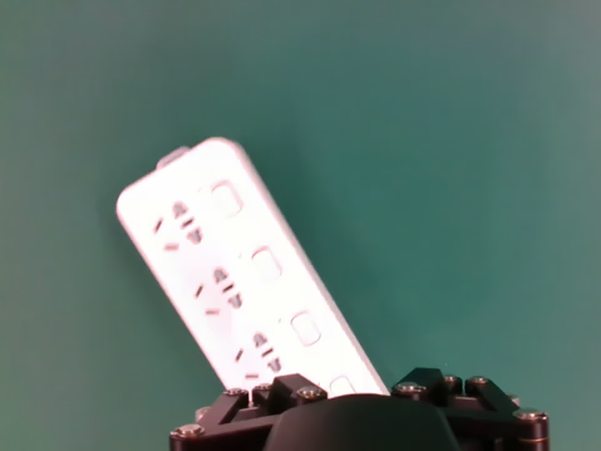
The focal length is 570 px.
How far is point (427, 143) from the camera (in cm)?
33.7
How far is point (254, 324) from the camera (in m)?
0.32
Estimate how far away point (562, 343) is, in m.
0.34
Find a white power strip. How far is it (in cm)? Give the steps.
Pixel: (200, 216)
Endpoints: (188, 327), (305, 257)
Size in the image = √((305 - 188)² + (327 - 257)²) = 136 px
Physical size ≈ 7.7 cm
Distance from the camera = focal length × physical size / size in the image = 570 × 7.7 / 136 = 32.3 cm
